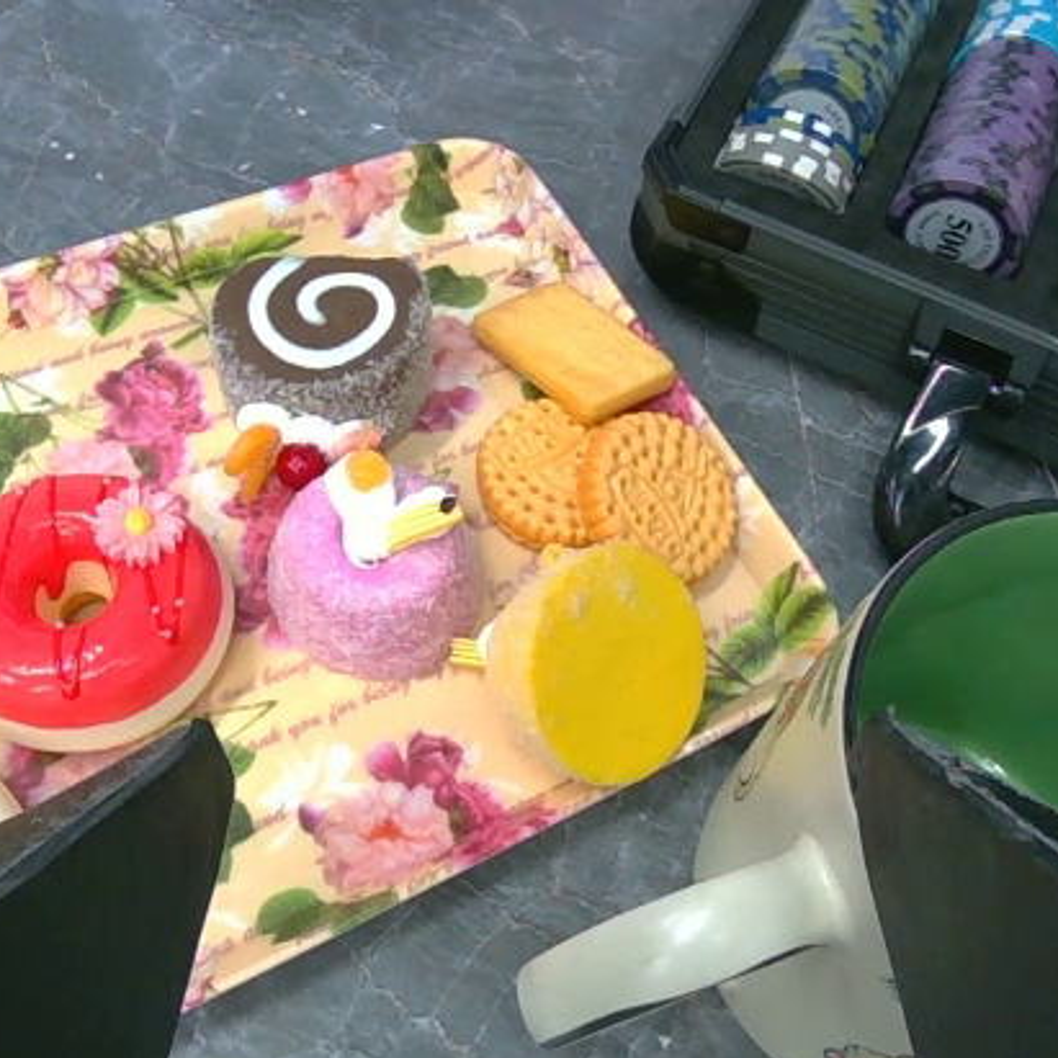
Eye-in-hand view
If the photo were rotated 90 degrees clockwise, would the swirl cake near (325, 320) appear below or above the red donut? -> below
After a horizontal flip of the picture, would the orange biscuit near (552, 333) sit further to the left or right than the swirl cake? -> left
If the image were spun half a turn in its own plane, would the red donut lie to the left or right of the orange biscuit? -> right
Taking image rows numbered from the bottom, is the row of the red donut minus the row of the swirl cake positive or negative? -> negative
